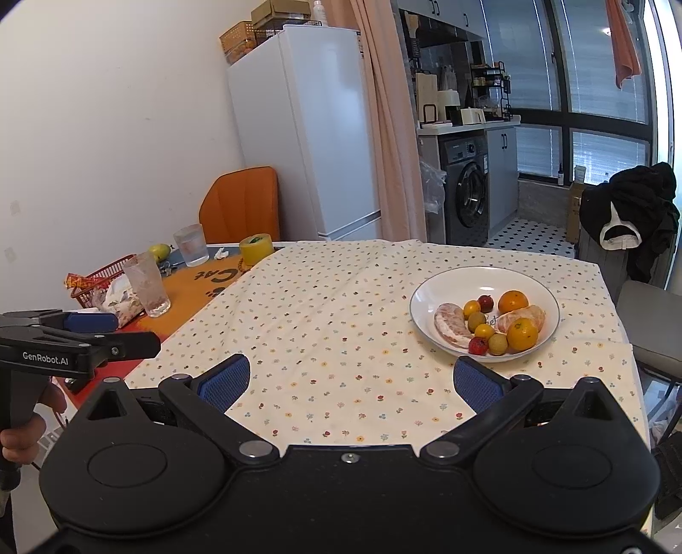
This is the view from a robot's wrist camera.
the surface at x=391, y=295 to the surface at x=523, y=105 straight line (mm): 2744
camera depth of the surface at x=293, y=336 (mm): 467
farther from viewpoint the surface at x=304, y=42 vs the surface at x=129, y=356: surface at x=304, y=42
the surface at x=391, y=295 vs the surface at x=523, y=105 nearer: surface at x=391, y=295
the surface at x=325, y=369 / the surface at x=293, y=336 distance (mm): 95
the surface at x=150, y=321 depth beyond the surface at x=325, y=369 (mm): 181
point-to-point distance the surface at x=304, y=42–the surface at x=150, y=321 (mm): 1078
